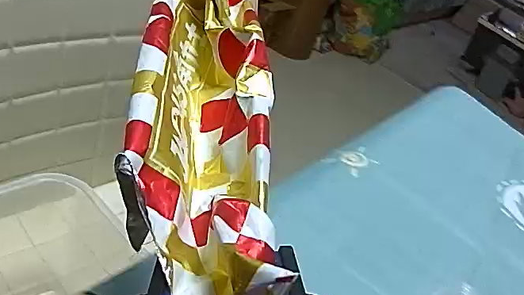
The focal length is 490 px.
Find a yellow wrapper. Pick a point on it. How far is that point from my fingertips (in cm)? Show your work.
Where the fingertips would meet: at (229, 283), depth ≈ 12.9 cm
Yellow wrapper: at (197, 132), depth ≈ 13.3 cm
Ahead = object depth - fingertip depth = 13.3 - 12.9 = 0.4 cm
Right of the fingertips ≈ -0.9 cm
Down from the fingertips ≈ -4.1 cm
Straight-line distance = √(ahead² + right² + down²) = √(0.4² + (-0.9)² + (-4.1)²) = 4.2 cm
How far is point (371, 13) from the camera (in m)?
2.448
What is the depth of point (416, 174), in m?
0.395
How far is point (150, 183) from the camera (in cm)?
11.1
